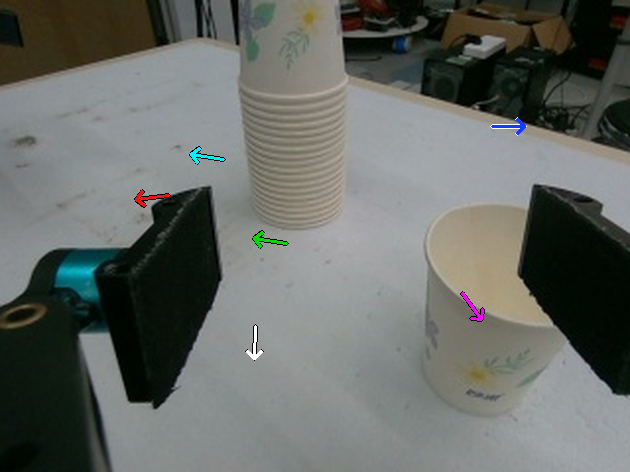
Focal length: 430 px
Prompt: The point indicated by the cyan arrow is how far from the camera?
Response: 41.0 cm

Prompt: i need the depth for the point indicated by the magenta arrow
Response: 15.3 cm

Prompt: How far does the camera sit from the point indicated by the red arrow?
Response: 35.1 cm

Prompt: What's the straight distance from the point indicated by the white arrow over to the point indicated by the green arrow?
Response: 10.1 cm

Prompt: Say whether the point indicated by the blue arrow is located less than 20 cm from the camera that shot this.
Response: no

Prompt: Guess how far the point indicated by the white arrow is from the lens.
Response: 22.9 cm

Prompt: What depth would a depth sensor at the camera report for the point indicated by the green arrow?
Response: 30.8 cm

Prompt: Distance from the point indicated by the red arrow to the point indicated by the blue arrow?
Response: 39.3 cm

